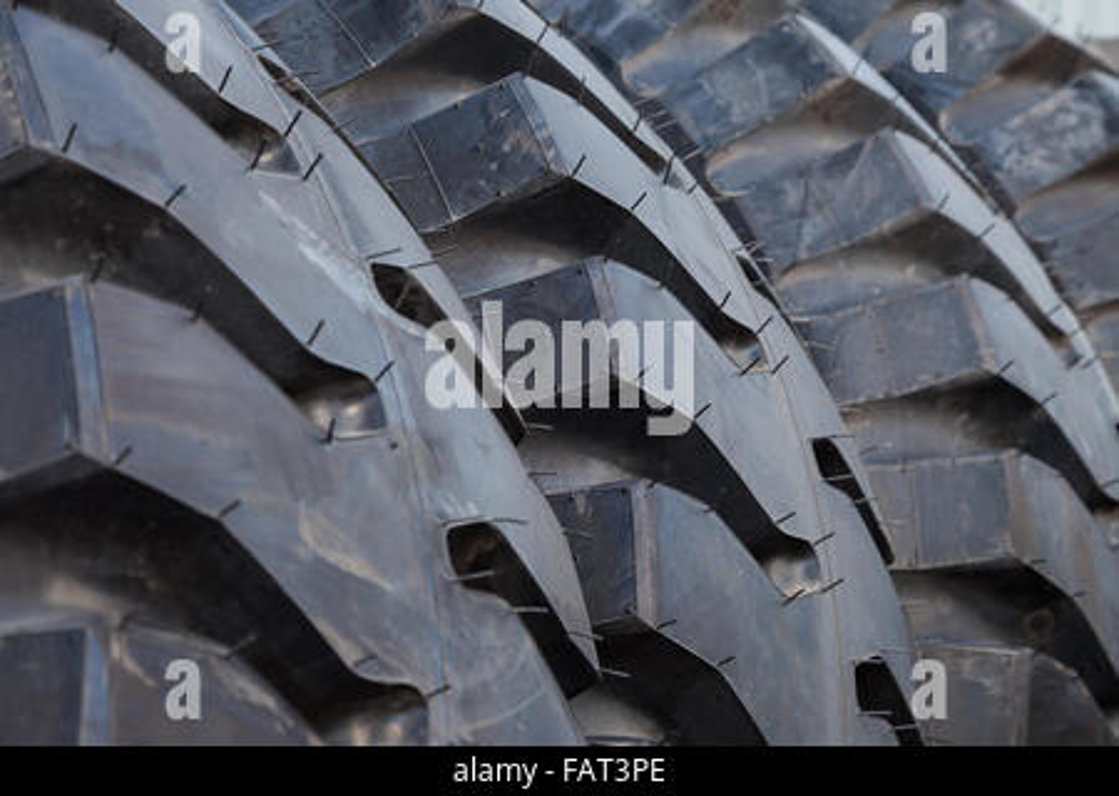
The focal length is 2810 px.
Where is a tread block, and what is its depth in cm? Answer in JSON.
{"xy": [468, 157], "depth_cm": 201.4}
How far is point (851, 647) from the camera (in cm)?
203.5
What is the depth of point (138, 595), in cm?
153.7
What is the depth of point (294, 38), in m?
2.145
